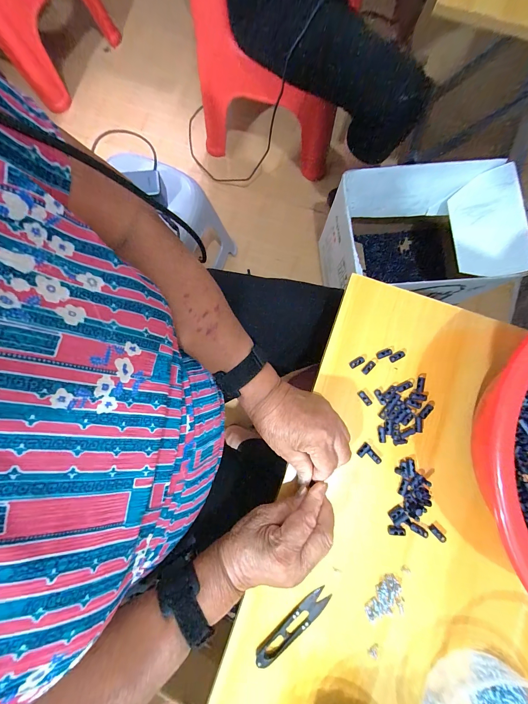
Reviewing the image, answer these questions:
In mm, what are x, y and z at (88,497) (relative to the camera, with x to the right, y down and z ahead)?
(-103, 85, 162)

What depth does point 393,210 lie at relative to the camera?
744 mm

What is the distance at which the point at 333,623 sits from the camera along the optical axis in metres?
0.31

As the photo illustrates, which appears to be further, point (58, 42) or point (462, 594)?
point (58, 42)

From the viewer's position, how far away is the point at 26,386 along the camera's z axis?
0.448 feet

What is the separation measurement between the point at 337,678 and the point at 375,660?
1.78 inches

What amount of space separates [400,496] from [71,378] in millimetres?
353

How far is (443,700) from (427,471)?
0.741 ft

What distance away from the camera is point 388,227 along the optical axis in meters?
0.87

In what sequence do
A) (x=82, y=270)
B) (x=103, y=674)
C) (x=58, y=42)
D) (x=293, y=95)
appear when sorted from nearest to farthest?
1. (x=82, y=270)
2. (x=103, y=674)
3. (x=293, y=95)
4. (x=58, y=42)

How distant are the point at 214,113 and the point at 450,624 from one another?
4.111 feet

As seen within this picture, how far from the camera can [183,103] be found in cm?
93.6

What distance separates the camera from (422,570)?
0.31 m

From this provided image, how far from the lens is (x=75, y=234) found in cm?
15.9

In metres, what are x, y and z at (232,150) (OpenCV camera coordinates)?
(-0.112, -0.712, 0.979)

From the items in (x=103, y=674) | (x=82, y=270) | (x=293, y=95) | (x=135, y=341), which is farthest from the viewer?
(x=293, y=95)

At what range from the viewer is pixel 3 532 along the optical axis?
126mm

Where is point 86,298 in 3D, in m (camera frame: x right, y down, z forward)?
(-0.104, -0.031, 0.163)

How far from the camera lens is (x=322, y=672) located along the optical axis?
11.90 inches

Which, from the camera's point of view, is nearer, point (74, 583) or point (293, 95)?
point (74, 583)

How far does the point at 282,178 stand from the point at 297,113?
0.685 feet

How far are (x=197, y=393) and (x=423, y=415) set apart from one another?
0.27 metres

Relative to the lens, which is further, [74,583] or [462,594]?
[462,594]
